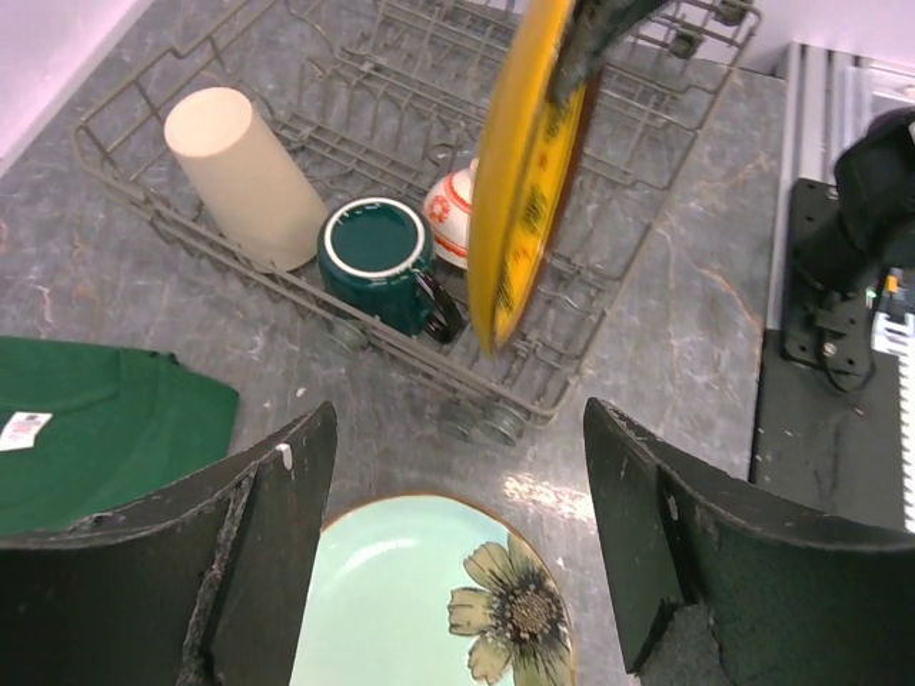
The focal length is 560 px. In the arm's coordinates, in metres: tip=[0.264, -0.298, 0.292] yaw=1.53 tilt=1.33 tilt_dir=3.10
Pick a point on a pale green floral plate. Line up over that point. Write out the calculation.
Pale green floral plate: at (431, 596)
Spot straight below the gripper: (465, 536)
Gap right in the image ≈ -0.023 m
Gap up in the image ≈ -0.037 m
Image right, in the arm's axes = (cos(yaw), sin(yaw)) = (cos(1.53), sin(1.53)) = (0.041, 0.999)
Image up, in the arm's axes = (-sin(yaw), cos(yaw)) = (-0.999, 0.041)
Move = gap right * image right + gap up * image up = -0.023 * (0.041, 0.999) + (-0.037) * (-0.999, 0.041) = (0.036, -0.024) m
Target = tip + move = (0.264, -0.298) + (0.036, -0.024) = (0.300, -0.322) m
Distance to move = sqrt(0.036^2 + (-0.024)^2) = 0.043 m
Lined up before moving (within 0.02 m)? 0.043 >= 0.02, so no
